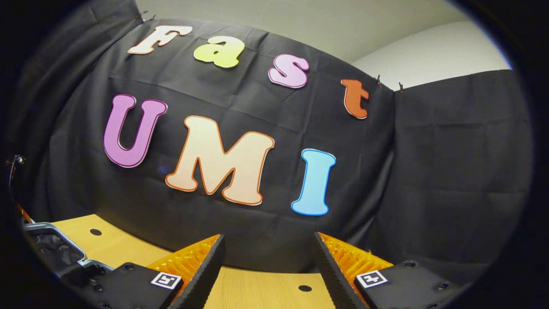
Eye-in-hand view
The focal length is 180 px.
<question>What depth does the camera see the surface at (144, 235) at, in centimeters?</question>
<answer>The depth is 48 cm.</answer>
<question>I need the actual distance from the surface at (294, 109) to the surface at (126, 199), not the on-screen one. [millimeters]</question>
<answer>It's about 805 mm.</answer>
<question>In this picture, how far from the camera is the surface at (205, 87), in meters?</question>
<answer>Somewhere near 0.62 m.</answer>
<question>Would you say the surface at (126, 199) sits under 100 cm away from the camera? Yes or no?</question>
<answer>Yes</answer>
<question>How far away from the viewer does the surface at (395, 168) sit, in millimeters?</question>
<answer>The depth is 834 mm.</answer>
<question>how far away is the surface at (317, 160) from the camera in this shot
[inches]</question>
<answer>Looks like 28 in.</answer>
